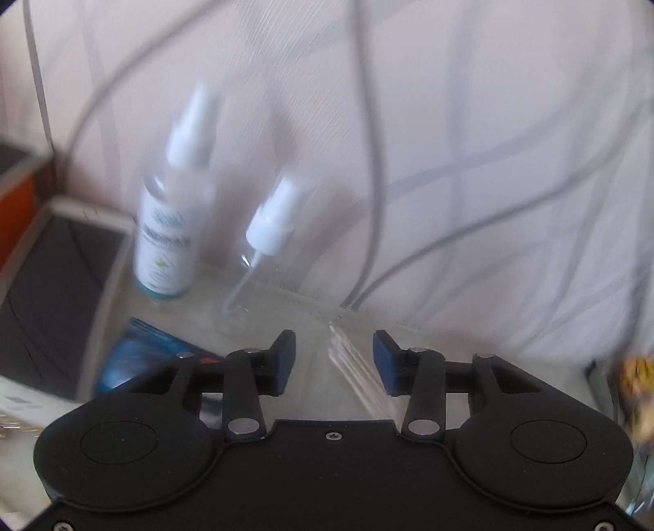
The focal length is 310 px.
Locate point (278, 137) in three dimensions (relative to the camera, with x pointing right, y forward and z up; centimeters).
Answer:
(-3.0, 15.7, 7.0)

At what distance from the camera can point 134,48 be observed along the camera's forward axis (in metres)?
0.110

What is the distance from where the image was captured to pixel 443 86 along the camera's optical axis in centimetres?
14.1

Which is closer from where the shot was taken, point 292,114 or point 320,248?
point 292,114

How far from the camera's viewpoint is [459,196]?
18.8 cm

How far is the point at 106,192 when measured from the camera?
162 millimetres

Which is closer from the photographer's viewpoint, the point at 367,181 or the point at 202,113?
the point at 202,113

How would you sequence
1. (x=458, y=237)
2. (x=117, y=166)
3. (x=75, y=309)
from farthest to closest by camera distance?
(x=458, y=237) > (x=117, y=166) > (x=75, y=309)

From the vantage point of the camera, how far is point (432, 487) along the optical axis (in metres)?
0.040

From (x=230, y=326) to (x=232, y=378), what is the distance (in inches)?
4.03

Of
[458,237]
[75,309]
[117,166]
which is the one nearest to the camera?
[75,309]

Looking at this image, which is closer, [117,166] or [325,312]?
[117,166]

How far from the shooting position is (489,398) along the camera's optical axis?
0.065m

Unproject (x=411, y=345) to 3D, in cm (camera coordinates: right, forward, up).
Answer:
(6.8, 25.2, -7.0)

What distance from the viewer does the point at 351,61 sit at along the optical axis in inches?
5.21

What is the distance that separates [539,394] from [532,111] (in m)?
0.175

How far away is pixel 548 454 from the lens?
0.040m

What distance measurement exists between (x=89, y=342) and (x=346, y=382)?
0.160m

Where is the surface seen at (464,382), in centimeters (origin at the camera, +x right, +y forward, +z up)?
(4.4, 9.0, -3.9)

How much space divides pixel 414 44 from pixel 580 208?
0.643 feet

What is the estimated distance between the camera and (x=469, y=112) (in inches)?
5.93

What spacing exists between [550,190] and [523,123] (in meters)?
0.064

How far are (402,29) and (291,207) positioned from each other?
0.409 ft
